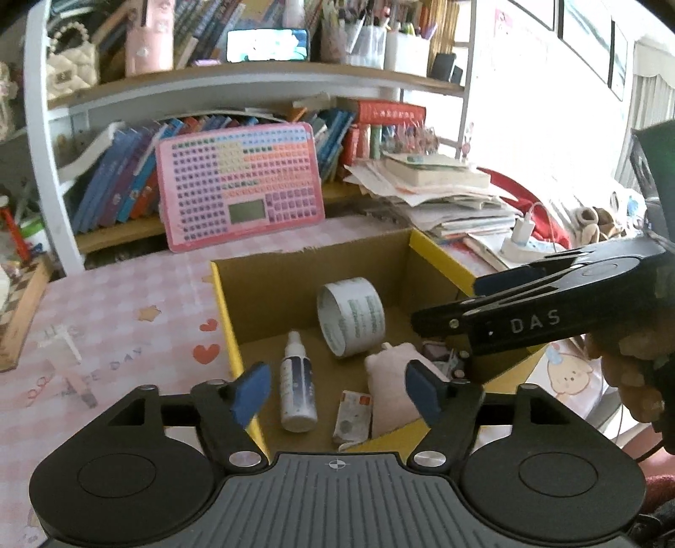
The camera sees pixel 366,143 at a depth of seven hundred thirty-two millimetres.
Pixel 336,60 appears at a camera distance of four hundred ninety-six millimetres.
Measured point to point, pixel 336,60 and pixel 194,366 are five hundred eighty-eight millimetres apart.
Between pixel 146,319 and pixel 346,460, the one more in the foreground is pixel 346,460.
